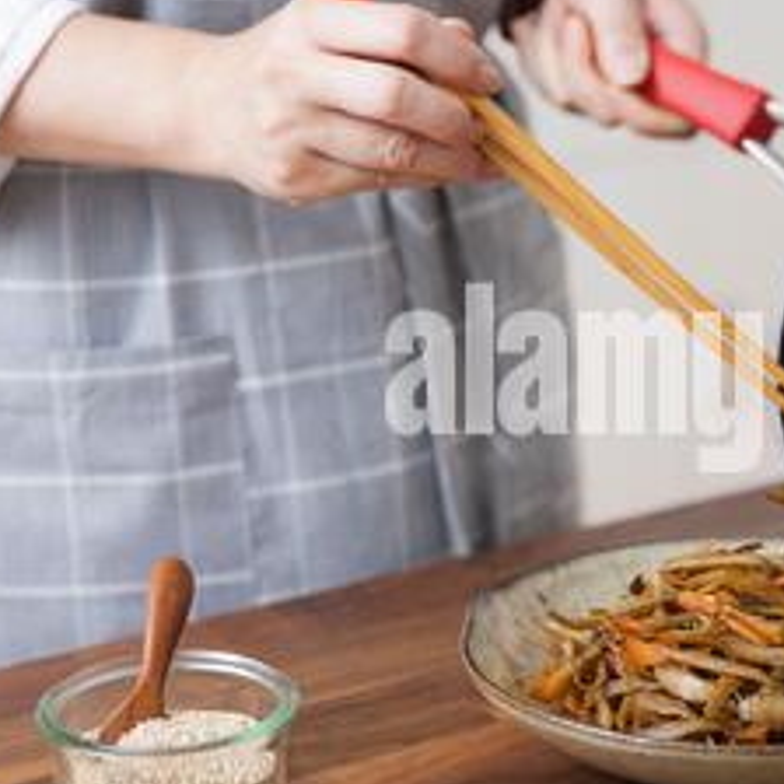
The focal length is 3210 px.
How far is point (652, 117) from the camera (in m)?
1.424
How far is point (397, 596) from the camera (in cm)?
132.9
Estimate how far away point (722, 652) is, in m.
1.145
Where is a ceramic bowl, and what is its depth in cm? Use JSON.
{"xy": [743, 771], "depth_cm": 109.5}
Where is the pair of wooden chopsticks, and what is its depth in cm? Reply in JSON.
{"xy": [607, 229], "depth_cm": 122.9}
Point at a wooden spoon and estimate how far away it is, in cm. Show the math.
Location: (155, 645)
Edge pixels: (117, 740), (183, 561)
Span in the image = √((183 − 117)² + (740 − 561)²) = 191 px
Real span ≈ 7.0 cm
Depth = focal length × real span ÷ span in the image = 3210 × 7.0 ÷ 191 = 117.6 cm
